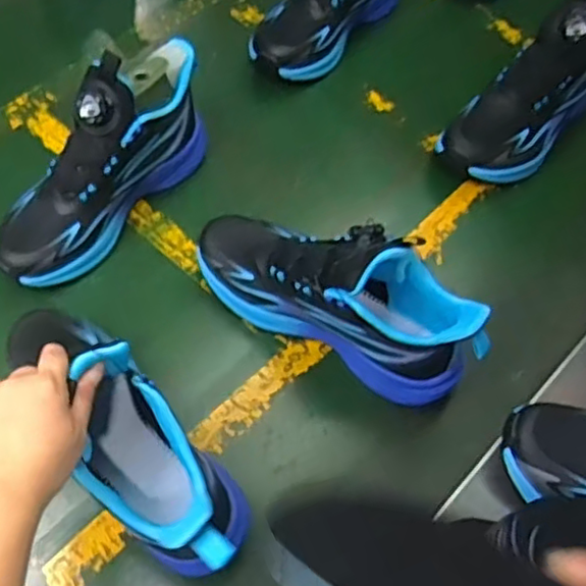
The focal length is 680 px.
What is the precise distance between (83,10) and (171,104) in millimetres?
339

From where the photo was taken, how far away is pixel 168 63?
25.85 inches

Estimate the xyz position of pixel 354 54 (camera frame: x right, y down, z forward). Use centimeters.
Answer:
(7.1, -29.0, 86.9)

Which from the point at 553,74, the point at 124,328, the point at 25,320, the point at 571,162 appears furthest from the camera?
the point at 571,162

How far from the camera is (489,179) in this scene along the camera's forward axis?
75.0cm

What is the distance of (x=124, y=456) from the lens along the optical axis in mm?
524

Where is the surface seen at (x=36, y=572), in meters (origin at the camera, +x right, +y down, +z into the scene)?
(-0.201, 0.218, 0.496)

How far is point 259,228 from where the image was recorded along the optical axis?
0.63 m

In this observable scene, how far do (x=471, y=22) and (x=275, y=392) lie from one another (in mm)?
624

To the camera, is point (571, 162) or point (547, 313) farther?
point (571, 162)

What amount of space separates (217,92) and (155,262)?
0.25 metres

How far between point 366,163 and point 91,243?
0.32 meters

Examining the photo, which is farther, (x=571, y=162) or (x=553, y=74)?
(x=571, y=162)

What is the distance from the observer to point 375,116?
81.4 centimetres

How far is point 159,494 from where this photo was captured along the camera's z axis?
0.49 m

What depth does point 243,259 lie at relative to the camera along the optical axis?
1.971 feet

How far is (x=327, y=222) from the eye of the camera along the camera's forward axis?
0.73 meters

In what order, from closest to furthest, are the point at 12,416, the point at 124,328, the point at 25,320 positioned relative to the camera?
the point at 12,416, the point at 25,320, the point at 124,328

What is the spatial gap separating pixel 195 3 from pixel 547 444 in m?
0.69

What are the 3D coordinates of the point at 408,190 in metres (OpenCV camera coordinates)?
(0.123, -0.110, 0.768)

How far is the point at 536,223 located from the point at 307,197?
0.829 feet

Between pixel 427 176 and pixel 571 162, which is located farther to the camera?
pixel 571 162

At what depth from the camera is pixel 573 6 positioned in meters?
0.72
